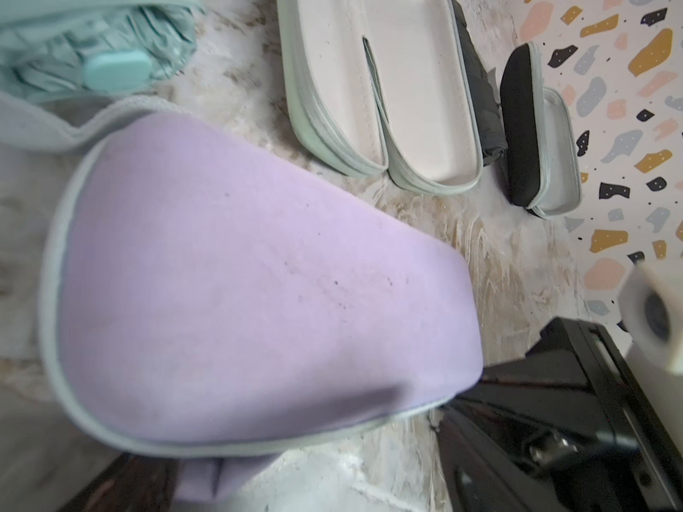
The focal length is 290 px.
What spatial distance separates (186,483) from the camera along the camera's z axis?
0.279 ft

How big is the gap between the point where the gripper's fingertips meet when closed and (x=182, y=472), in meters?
0.043

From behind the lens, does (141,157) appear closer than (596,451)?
Yes

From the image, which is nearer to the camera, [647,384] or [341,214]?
[341,214]

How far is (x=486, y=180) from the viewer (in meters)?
0.347

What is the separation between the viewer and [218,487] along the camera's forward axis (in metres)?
0.090

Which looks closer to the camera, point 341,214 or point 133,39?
point 133,39

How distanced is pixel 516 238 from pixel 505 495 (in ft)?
1.210

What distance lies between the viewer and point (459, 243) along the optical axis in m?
0.268

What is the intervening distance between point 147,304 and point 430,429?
186mm

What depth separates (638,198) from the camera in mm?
576

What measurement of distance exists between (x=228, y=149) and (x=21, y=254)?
6.5cm

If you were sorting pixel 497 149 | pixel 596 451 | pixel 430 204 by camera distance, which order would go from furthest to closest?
pixel 497 149 > pixel 430 204 > pixel 596 451

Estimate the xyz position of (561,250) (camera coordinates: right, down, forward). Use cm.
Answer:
(36.9, -0.7, 53.6)

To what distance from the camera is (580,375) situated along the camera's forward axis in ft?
0.544

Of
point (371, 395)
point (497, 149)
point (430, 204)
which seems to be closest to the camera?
point (371, 395)

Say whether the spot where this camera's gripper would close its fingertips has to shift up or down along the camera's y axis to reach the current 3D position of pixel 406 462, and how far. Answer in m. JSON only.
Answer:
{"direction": "down", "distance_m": 0.057}

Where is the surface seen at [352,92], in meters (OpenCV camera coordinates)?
(0.006, -0.098, 0.189)

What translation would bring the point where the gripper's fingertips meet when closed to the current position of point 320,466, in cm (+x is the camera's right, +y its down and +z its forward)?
(0.1, 3.5, 3.2)

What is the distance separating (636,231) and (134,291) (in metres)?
0.773

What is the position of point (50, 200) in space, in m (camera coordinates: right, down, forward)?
(-0.089, -0.016, 0.079)

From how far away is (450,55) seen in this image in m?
0.248

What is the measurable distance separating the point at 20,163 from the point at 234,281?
0.072m

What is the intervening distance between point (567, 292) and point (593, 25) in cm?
46.9

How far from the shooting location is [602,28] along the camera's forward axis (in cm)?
59.1

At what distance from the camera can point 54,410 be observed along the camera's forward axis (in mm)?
70

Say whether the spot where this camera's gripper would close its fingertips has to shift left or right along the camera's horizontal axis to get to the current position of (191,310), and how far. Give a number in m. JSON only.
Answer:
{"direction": "left", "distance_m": 0.027}
